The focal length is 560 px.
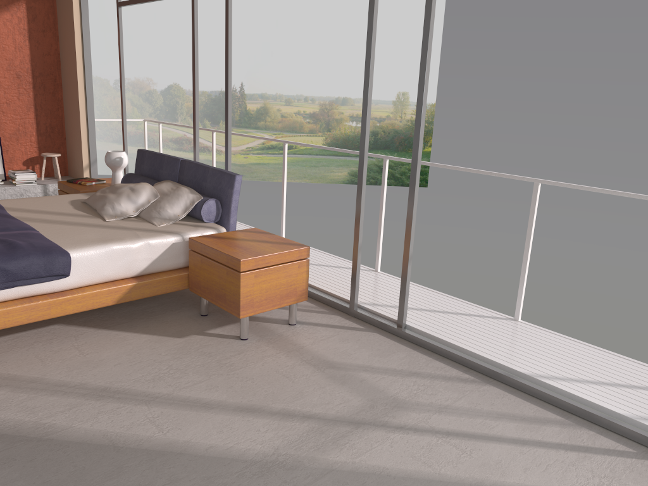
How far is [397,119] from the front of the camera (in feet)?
79.0

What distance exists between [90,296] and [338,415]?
1.76 m

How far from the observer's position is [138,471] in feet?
7.72

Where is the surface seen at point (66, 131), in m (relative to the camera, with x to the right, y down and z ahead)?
(-3.49, -1.51, 7.62)

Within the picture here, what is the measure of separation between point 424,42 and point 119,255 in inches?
91.6

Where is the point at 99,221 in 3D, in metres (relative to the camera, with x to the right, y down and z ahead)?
(-1.66, -0.16, 4.14)

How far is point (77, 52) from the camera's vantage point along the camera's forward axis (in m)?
7.00

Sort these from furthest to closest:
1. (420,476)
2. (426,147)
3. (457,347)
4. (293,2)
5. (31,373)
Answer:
1. (426,147)
2. (293,2)
3. (457,347)
4. (31,373)
5. (420,476)

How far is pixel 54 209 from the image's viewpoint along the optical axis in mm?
4464

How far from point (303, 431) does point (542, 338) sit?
1.86 meters

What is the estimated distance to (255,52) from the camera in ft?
75.8

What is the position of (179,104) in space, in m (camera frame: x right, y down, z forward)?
(-6.05, -5.81, 23.47)

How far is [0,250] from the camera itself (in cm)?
324

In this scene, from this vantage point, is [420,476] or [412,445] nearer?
[420,476]

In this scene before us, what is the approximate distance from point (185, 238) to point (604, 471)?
285 cm

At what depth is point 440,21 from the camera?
23131mm

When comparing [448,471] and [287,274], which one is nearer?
[448,471]

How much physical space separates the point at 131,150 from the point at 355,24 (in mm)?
10759

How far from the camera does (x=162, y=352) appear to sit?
11.2 ft

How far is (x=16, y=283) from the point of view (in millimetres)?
3222

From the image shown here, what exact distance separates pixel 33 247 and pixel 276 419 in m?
1.83

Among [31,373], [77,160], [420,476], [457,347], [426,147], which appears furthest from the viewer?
[426,147]
